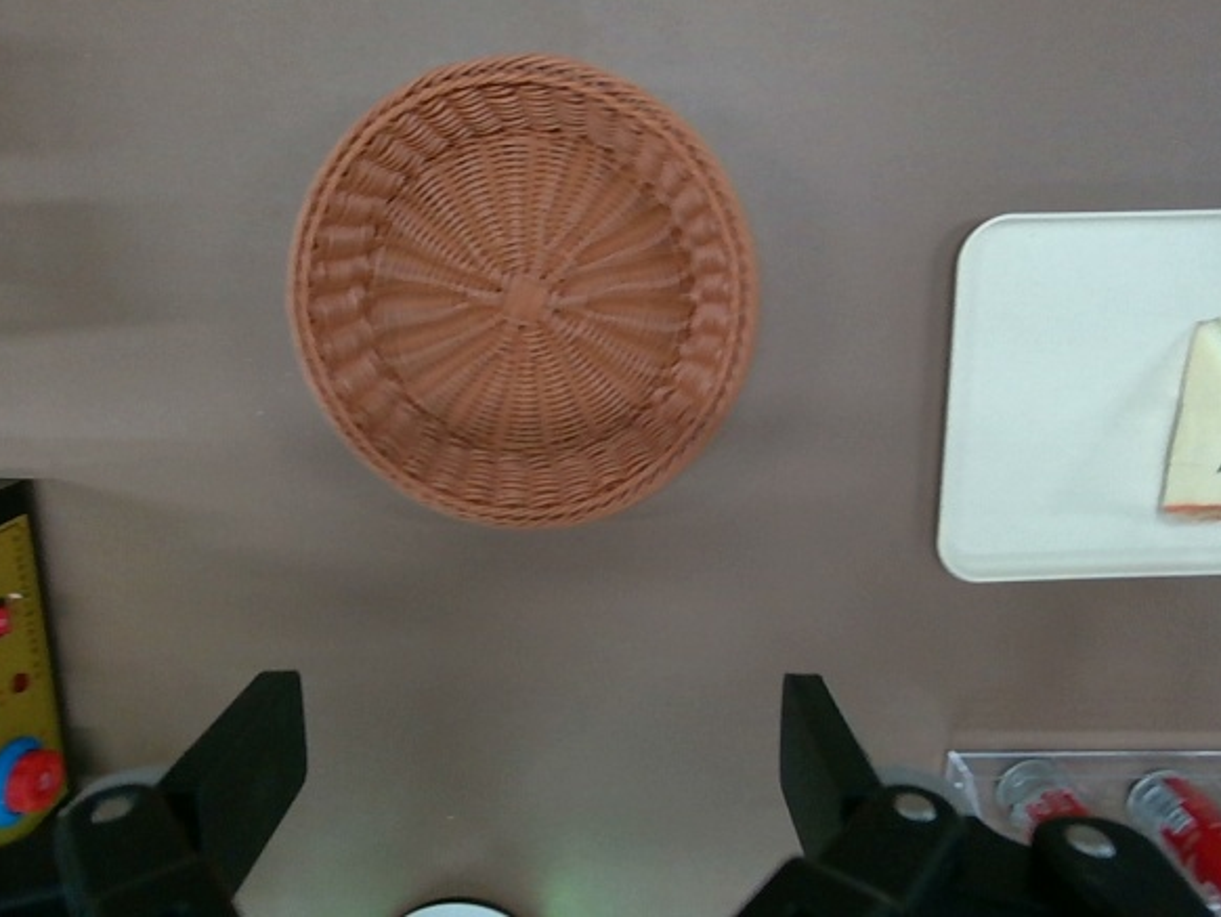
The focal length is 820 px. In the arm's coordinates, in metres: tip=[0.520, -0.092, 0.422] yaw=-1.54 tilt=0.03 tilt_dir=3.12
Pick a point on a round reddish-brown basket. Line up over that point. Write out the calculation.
Round reddish-brown basket: at (527, 286)
Spot straight below the gripper: (589, 384)
Offset right in the image ≈ -0.041 m
Offset up in the image ≈ 0.067 m
Image right, in the arm's axes = (cos(yaw), sin(yaw)) = (cos(-1.54), sin(-1.54)) = (0.031, -1.000)
Image up, in the arm's axes = (-sin(yaw), cos(yaw)) = (1.000, 0.031)
Move = offset right × image right + offset up × image up = -0.041 × (0.031, -1.000) + 0.067 × (1.000, 0.031) = (0.066, 0.043) m
Goal = tip + move = (0.520, -0.092) + (0.066, 0.043) = (0.586, -0.049) m
Distance to move = √(0.066² + 0.043²) = 0.079 m
Lined up before moving (within 0.02 m)? 0.079 ≥ 0.02, so no
